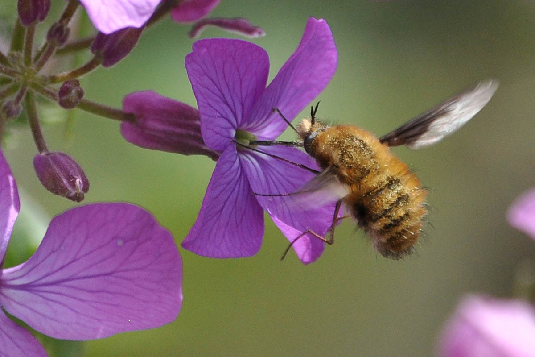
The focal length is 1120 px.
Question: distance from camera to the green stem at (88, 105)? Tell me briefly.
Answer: From the viewpoint of this photo, the green stem at (88, 105) is 8.6 cm away.

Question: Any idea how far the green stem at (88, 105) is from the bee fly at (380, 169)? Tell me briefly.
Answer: Straight-line distance, the green stem at (88, 105) to the bee fly at (380, 169): 2.3 cm.

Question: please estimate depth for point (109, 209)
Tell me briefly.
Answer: The camera sees point (109, 209) at a depth of 7.6 cm.

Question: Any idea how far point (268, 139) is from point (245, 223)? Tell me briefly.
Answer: The vector from point (268, 139) to point (245, 223) has a length of 0.9 cm.

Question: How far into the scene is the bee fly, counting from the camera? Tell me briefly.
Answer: The distance from the camera to the bee fly is 8.2 cm.

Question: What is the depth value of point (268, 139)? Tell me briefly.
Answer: The estimated depth of point (268, 139) from the camera is 8.8 cm.

